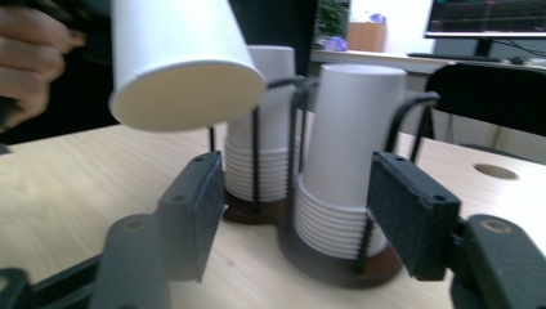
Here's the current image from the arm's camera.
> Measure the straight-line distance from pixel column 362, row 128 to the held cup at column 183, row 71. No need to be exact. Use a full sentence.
The real-world distance between pixel column 362, row 128 and the held cup at column 183, row 71 is approximately 4 inches.
